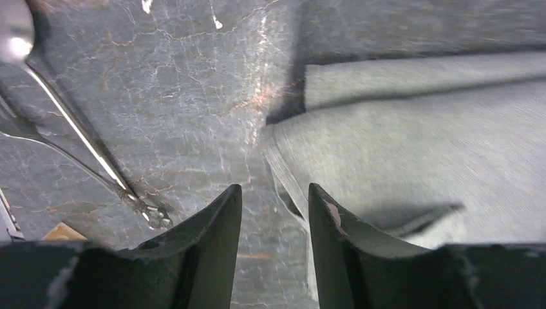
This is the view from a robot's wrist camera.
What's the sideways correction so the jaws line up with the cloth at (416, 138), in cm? Best guess: 10.2 centimeters right.
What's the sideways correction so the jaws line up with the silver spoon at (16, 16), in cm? Best guess: 17.3 centimeters left.
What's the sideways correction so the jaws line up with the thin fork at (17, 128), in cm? Best guess: 21.7 centimeters left.
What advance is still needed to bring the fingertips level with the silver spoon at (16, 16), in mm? Approx. 112 millimeters.
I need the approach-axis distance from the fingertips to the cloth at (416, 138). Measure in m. 0.055 meters ahead.
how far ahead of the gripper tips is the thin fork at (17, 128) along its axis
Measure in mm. Roughly 87 millimeters ahead of the tips.
